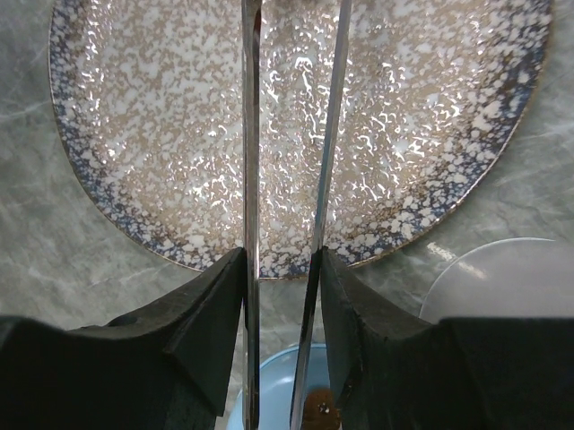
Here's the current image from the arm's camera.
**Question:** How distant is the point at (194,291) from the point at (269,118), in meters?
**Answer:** 0.128 m.

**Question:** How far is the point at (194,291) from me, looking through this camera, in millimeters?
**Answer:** 95 mm.

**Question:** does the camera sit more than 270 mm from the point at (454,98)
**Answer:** No.

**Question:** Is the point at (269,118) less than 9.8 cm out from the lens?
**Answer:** No.

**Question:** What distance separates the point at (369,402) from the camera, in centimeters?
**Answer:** 6.2 cm.

